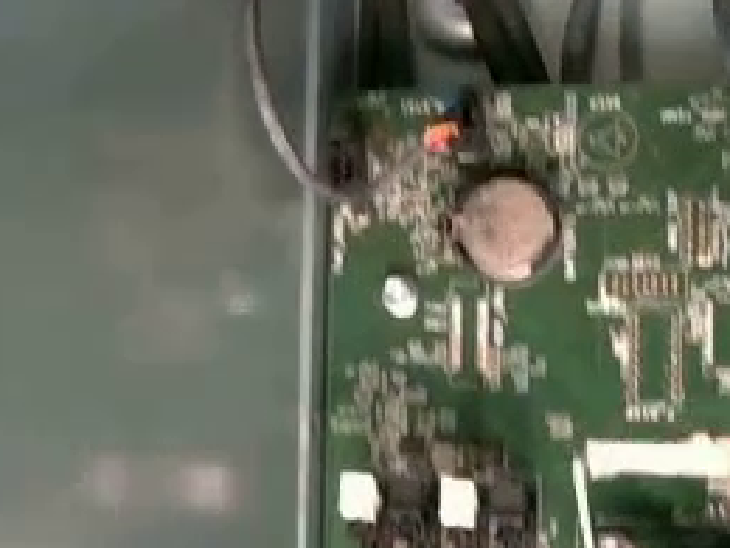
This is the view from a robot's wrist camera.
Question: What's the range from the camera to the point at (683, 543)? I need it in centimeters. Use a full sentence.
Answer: The point at (683, 543) lies at roughly 22 centimeters from the camera.

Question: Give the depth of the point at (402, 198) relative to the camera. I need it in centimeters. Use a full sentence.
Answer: Relative to the camera, the point at (402, 198) sits at a depth of 24 centimeters.

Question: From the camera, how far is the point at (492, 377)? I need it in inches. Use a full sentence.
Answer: The distance between the lens and the point at (492, 377) is 9 inches.

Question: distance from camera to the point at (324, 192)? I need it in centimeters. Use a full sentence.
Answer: From where the picture was taken, the point at (324, 192) is about 22 centimeters away.

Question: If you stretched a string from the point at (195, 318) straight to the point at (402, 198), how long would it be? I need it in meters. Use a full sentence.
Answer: The distance separating the point at (195, 318) and the point at (402, 198) is roughly 0.06 meters.

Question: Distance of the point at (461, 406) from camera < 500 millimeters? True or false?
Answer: True

